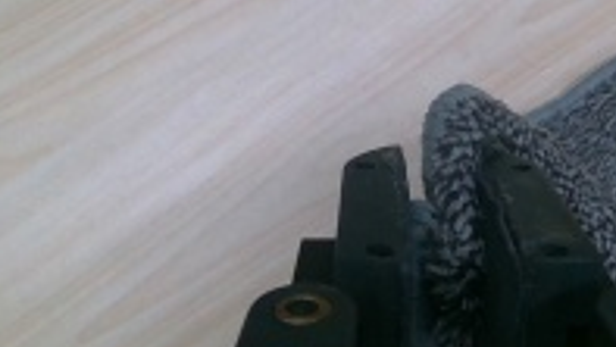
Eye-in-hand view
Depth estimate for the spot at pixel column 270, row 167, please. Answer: 9 inches from the camera.
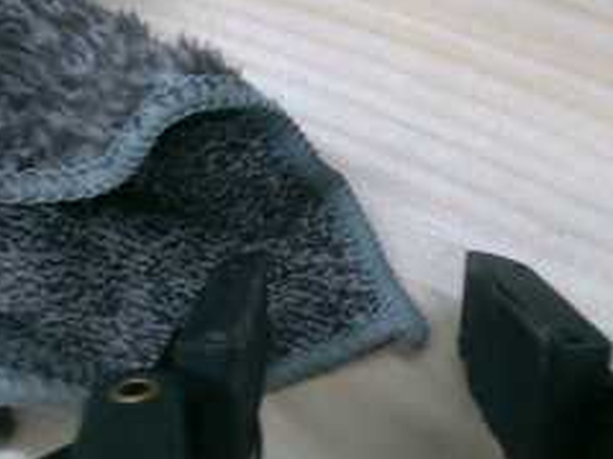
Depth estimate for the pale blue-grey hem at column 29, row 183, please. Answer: 3 inches from the camera.
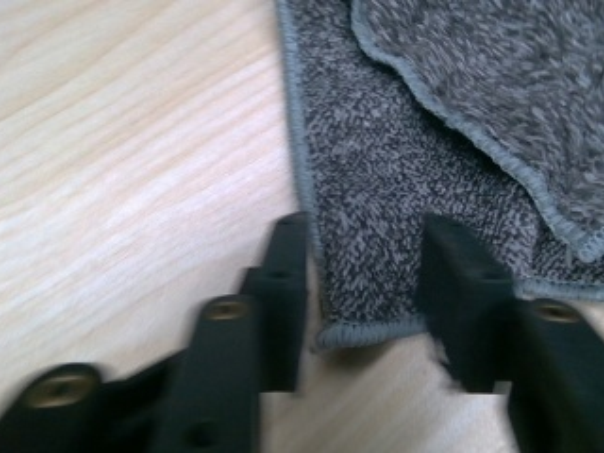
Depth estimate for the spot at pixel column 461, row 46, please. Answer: 5 inches from the camera.
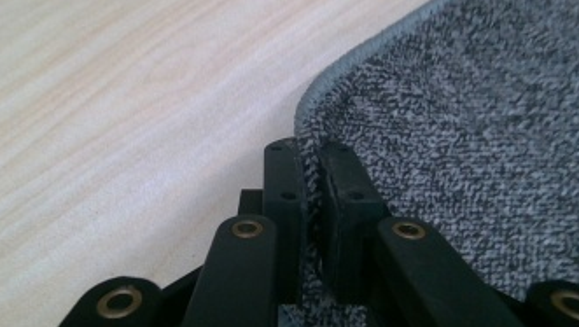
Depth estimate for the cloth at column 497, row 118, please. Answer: 4 inches from the camera.
